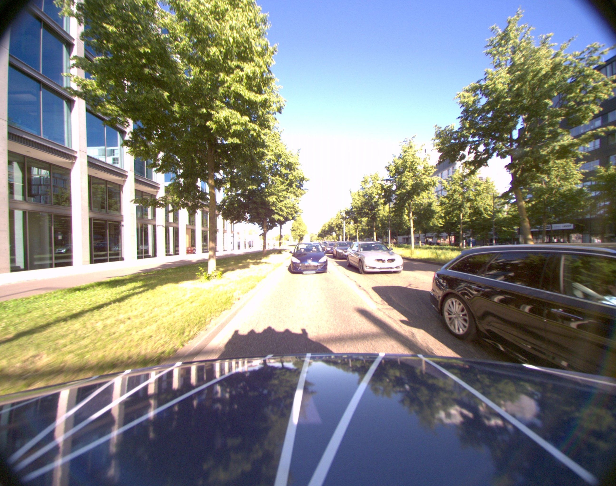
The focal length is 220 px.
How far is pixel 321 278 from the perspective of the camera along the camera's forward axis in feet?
31.2

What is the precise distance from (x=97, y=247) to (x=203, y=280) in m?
15.4

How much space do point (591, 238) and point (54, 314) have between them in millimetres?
59298

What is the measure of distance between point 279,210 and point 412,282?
38.7 ft

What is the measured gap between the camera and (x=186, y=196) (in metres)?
8.86

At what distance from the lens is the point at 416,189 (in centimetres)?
1613

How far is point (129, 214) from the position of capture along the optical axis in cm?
1740

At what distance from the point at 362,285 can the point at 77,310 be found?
807 cm

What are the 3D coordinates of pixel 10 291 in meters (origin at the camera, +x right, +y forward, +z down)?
(-10.54, 7.63, 1.62)

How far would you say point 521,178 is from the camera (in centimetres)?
850

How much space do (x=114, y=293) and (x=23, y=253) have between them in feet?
45.1

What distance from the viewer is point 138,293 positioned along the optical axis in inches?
268

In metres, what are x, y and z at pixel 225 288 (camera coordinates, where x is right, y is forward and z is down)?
(-2.83, 7.28, 1.44)

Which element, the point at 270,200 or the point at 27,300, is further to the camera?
the point at 270,200

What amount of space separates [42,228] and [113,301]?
1423 centimetres

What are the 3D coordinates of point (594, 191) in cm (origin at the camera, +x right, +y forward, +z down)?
(2771, 2101, -525)

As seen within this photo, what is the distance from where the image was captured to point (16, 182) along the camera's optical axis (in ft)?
44.4

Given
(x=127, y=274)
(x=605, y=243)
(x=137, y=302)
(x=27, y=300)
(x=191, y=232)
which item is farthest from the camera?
(x=605, y=243)

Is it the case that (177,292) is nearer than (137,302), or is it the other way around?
(137,302)

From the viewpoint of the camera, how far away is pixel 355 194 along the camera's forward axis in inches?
1132

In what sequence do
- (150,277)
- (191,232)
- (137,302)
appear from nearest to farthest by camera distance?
(137,302) < (150,277) < (191,232)

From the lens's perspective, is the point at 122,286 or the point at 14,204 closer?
the point at 122,286

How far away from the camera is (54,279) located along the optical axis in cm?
971
